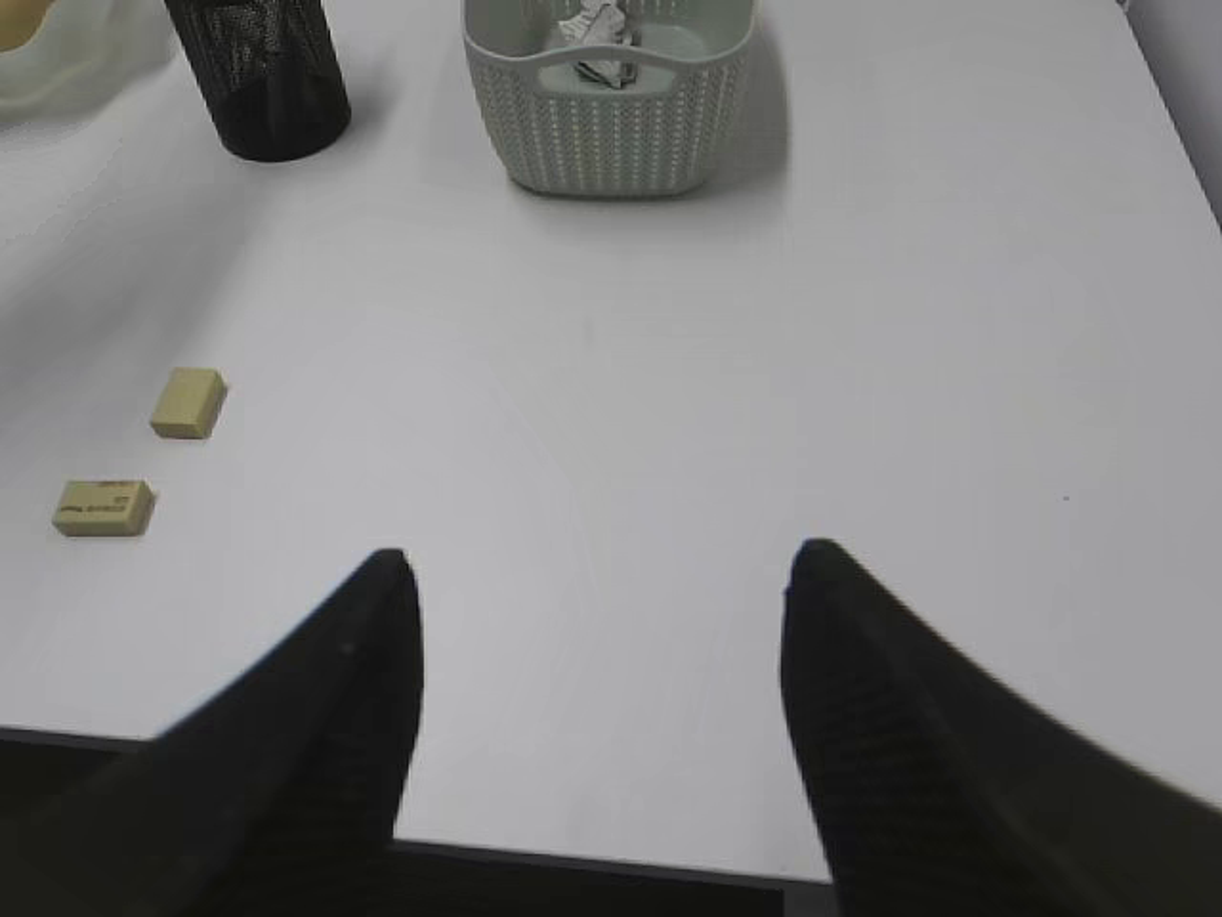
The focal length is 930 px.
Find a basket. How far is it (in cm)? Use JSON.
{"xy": [575, 138], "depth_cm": 47.1}
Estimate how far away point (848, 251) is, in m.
0.483
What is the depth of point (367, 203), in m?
0.513
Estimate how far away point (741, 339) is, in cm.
44.8
